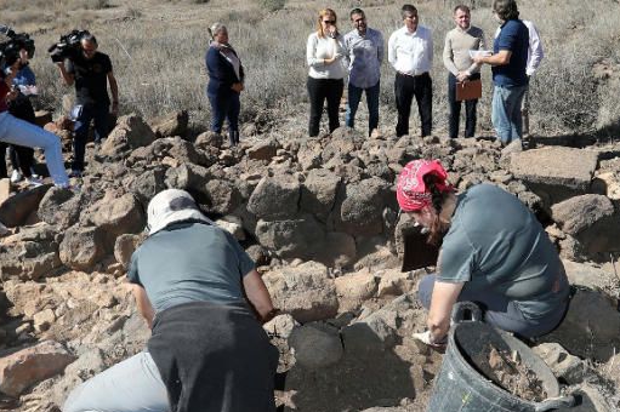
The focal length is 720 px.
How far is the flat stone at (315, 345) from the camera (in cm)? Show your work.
Edges: (288, 343), (343, 343)
Actual span: about 27.6 cm
Apparent span = 343 - 288 = 55 px
Distance = focal length * actual span / apparent span = 720 * 27.6 / 55 = 361.3 cm
